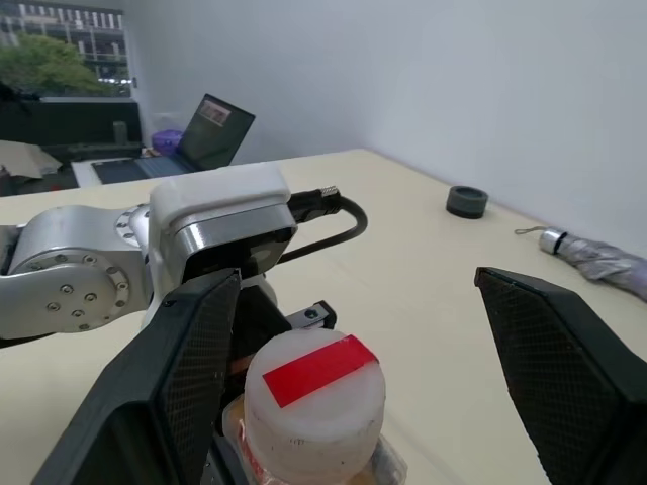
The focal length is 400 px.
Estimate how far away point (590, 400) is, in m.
0.063
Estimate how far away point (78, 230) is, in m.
0.207
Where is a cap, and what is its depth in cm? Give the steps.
Pixel: (314, 392)
Edges: (245, 406), (383, 406)
Apparent size = 383 − 245 = 138 px
Real size ≈ 3.7 cm
Distance = focal length × real size / apparent size = 400 × 3.7 / 138 = 10.7 cm
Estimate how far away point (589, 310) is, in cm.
7.3
